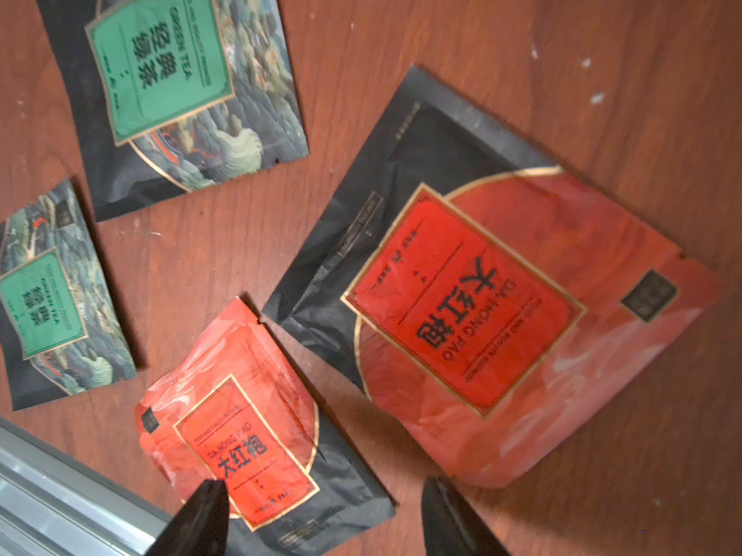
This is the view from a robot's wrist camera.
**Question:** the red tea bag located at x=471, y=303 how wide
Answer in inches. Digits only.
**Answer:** 3.6

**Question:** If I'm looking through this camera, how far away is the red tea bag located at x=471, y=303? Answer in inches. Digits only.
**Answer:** 3.9

